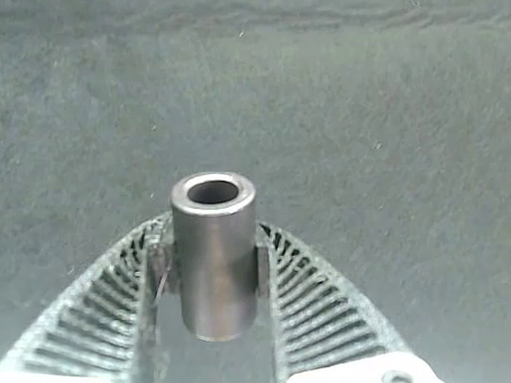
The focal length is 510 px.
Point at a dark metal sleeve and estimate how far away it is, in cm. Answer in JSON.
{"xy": [213, 261], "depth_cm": 11.3}
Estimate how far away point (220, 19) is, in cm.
26.9
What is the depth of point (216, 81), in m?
0.26
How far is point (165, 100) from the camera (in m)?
0.24
